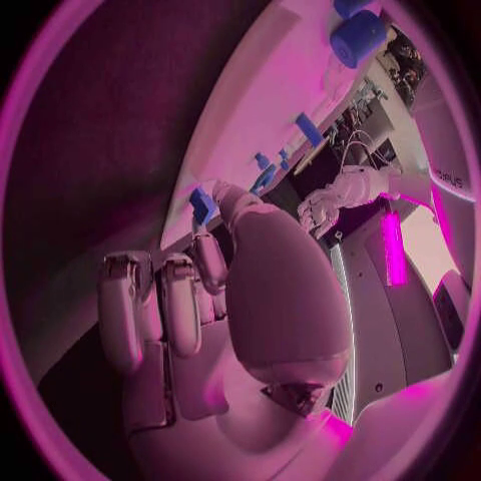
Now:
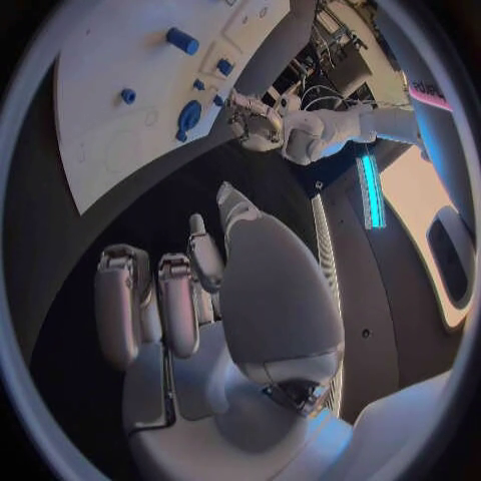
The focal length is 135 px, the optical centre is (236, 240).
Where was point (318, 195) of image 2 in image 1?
[337, 246]
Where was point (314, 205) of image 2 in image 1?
[333, 256]
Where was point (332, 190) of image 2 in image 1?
[351, 241]
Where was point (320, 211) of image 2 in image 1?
[339, 262]
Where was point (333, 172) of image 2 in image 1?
[353, 224]
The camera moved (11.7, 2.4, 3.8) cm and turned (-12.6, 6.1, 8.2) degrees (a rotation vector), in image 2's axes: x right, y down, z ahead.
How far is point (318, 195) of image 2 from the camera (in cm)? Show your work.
In image 1: (337, 246)
Lens distortion: too large to triangulate
Depth by eye ≈ 241.8 cm
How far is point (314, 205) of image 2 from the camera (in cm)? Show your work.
In image 1: (333, 256)
Lens distortion: too large to triangulate
Depth by eye ≈ 239.2 cm
